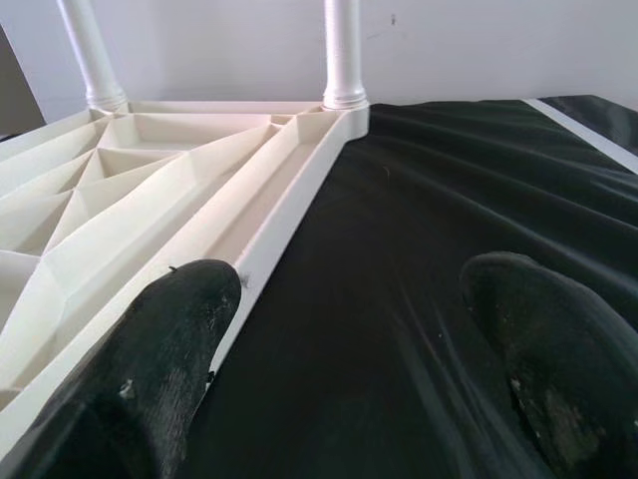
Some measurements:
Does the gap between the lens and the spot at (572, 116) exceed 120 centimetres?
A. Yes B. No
B.
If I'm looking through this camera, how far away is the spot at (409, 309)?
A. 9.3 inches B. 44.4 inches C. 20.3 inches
A.
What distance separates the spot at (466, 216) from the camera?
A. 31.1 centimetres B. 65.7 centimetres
A.
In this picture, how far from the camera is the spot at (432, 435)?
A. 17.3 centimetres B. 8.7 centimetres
A.
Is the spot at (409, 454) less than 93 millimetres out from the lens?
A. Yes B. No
B.
